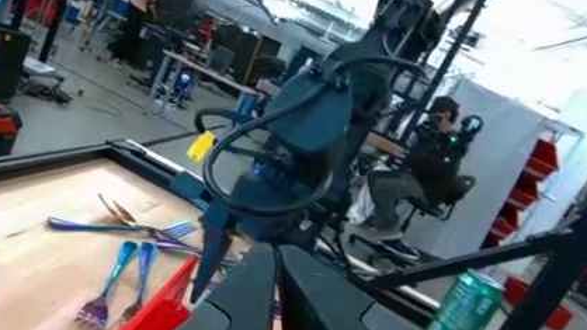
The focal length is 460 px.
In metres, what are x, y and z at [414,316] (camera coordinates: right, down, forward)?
(0.199, 0.254, 0.778)

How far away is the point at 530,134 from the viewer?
3690 millimetres

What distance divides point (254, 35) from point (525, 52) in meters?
2.675

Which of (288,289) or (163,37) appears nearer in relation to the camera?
(288,289)

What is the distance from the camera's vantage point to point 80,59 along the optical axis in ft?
15.671

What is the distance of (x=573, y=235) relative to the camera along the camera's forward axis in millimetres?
737

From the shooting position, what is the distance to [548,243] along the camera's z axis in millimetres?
744

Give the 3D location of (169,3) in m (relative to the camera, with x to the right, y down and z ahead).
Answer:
(-1.338, -1.727, 4.814)

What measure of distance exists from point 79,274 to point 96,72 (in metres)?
4.908

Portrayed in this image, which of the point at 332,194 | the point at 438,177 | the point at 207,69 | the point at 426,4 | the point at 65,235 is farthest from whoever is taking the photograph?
the point at 207,69

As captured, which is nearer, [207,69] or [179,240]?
[179,240]

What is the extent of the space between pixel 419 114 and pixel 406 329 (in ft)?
9.487

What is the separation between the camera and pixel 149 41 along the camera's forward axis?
4852 millimetres

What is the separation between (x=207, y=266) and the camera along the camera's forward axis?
0.415 m

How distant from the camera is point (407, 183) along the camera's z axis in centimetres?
308.9

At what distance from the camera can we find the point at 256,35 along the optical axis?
4.872m

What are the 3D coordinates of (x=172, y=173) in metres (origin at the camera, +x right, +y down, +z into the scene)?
(-0.237, 0.016, 0.864)

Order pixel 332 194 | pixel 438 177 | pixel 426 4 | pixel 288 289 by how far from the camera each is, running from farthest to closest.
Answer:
pixel 438 177
pixel 332 194
pixel 426 4
pixel 288 289

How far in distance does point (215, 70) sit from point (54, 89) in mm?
1662

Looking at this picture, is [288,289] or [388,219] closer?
[288,289]

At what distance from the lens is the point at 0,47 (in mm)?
3281

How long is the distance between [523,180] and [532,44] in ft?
5.459

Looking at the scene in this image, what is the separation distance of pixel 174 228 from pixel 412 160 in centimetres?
242.6
